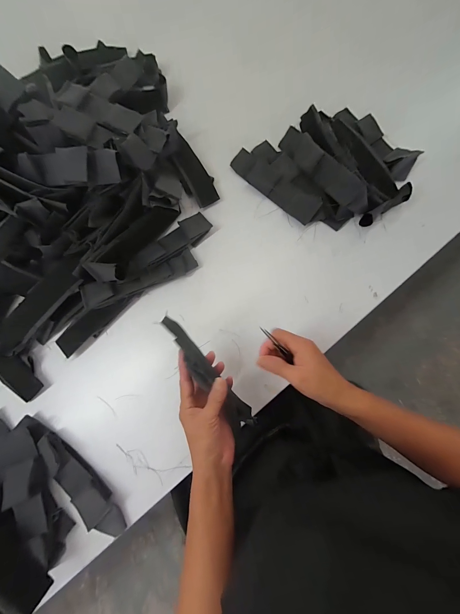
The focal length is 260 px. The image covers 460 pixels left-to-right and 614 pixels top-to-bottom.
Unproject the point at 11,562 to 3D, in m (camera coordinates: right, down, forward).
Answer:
(-0.289, 0.338, 0.339)

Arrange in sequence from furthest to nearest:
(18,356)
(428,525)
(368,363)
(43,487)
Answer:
(368,363)
(18,356)
(43,487)
(428,525)

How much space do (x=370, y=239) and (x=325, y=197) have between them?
11.6 cm

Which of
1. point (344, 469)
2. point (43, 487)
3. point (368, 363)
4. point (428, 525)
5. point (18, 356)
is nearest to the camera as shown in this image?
point (428, 525)

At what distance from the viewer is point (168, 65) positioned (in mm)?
599

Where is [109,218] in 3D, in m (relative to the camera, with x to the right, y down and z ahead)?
(-0.201, -0.147, 0.426)

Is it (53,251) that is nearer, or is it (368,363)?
(53,251)

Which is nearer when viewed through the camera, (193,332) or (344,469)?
(344,469)

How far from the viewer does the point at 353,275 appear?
47.4 cm

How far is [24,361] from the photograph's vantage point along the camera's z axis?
427 mm

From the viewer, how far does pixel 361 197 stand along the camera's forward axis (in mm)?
452

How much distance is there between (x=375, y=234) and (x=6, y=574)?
2.494 ft

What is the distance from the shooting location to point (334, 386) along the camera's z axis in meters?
0.297

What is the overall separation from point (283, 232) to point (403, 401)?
1066mm

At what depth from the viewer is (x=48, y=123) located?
37.9 cm

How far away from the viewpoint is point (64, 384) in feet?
1.397

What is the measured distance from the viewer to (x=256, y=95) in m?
0.624

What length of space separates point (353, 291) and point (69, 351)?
1.653 ft

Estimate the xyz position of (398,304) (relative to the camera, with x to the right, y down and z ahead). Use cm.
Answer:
(80.7, -1.2, 122.5)

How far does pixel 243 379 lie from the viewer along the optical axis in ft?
1.423

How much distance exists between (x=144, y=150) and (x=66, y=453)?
0.499 m

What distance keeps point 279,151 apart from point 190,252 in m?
0.287

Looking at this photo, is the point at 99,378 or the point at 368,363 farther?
the point at 368,363
